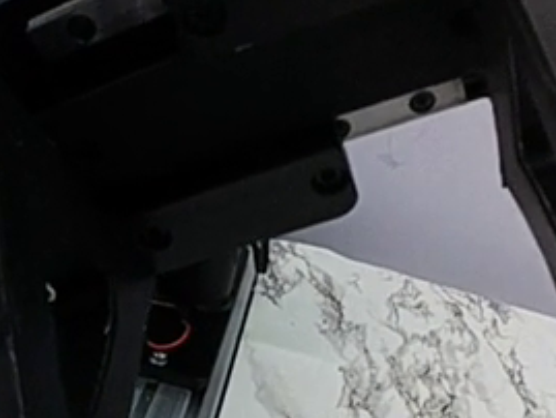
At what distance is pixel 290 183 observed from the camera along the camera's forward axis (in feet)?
0.48

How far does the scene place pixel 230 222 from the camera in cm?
15.3

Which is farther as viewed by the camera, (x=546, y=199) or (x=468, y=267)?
(x=468, y=267)

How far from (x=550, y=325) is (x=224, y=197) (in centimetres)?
58.2

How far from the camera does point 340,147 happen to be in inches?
5.68

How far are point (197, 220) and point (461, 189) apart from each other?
1.937ft

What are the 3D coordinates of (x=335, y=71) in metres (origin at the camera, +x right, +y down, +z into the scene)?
(0.012, -0.027, 0.140)

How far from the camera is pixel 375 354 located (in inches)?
21.00

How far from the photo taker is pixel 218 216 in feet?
0.50

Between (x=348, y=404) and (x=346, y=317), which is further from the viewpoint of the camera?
(x=346, y=317)

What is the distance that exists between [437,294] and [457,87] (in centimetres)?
52.5

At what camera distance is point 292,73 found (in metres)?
0.14

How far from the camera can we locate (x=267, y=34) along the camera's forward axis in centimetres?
12.1

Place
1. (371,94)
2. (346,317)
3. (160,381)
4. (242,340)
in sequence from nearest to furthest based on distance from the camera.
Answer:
1. (371,94)
2. (160,381)
3. (242,340)
4. (346,317)

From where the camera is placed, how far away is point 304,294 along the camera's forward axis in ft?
1.93

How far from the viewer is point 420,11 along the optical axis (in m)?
0.13

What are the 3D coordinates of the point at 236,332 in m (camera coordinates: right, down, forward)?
(-0.030, 0.090, 0.518)

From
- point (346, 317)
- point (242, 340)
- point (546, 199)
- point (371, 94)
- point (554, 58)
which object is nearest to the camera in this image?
point (554, 58)

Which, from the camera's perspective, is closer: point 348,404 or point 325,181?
point 325,181

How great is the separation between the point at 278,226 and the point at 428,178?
571mm

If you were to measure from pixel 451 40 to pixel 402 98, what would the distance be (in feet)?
0.06

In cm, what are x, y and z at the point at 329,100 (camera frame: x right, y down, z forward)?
(1.1, -2.2, 14.4)

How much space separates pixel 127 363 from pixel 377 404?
376mm
